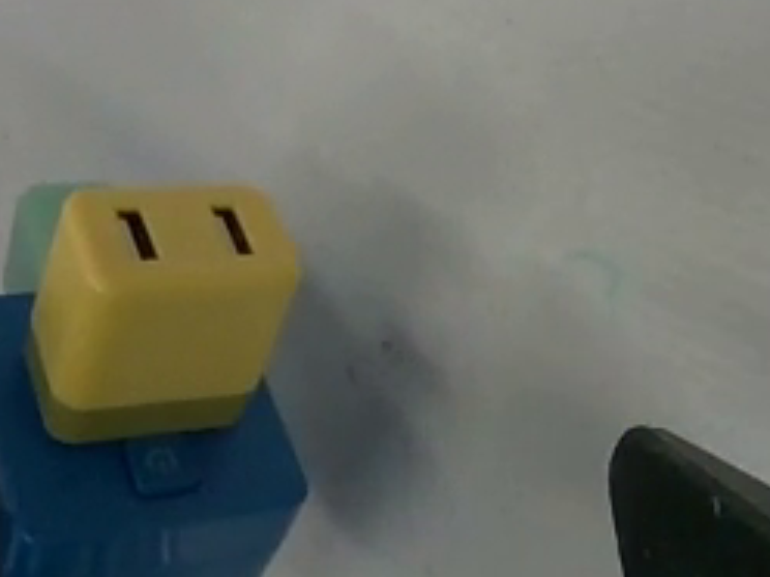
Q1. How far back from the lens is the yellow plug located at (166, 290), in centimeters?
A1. Along the camera's viewing axis, the yellow plug located at (166, 290) is 20.8cm out.

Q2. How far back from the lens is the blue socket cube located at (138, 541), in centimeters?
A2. Along the camera's viewing axis, the blue socket cube located at (138, 541) is 22.8cm out.

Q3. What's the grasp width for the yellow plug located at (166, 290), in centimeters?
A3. A gripper closing on the yellow plug located at (166, 290) needs an opening of about 4.8cm.

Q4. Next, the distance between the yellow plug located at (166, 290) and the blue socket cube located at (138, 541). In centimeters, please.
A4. Going straight from the yellow plug located at (166, 290) to the blue socket cube located at (138, 541) covers 5.1cm.

